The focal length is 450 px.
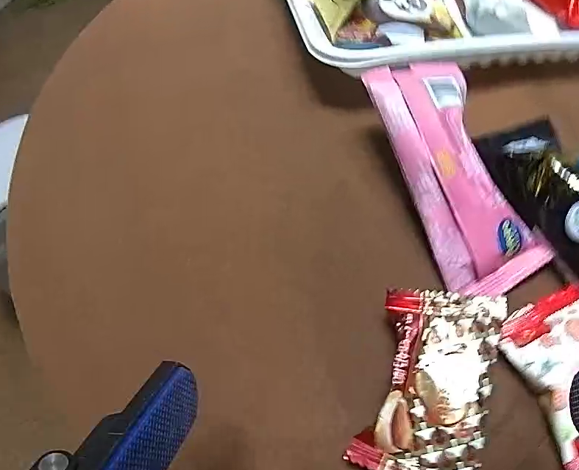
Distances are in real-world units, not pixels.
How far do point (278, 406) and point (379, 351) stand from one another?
4.8cm

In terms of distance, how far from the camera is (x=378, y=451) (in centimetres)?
16.3

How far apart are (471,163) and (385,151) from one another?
2.18 inches

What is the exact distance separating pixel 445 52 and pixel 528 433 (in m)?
0.219

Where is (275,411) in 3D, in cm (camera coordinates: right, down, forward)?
(-0.8, 7.2, 17.8)

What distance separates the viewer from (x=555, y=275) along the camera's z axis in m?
0.191

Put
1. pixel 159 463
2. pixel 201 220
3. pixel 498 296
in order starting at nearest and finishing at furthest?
pixel 159 463, pixel 498 296, pixel 201 220

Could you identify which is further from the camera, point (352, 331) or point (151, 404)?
point (352, 331)

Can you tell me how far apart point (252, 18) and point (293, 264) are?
0.748 feet

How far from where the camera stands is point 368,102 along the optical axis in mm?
270

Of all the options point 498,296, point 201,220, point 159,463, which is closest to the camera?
point 159,463

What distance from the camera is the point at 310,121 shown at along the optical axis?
0.870 ft

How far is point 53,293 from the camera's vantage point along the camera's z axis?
0.715 ft

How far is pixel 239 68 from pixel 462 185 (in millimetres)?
178

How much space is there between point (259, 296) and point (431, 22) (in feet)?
0.720

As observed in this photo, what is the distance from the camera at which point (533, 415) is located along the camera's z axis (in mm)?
161

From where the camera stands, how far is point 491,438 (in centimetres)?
15.9

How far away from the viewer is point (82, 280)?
221 mm

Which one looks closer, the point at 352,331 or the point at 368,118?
the point at 352,331

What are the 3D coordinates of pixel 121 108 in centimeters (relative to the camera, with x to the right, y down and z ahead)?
(-11.9, -8.5, 29.5)

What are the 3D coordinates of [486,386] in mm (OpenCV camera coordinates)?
(78, 63, 168)

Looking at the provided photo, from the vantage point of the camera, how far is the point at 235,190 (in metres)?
0.242

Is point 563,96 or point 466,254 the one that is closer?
point 466,254
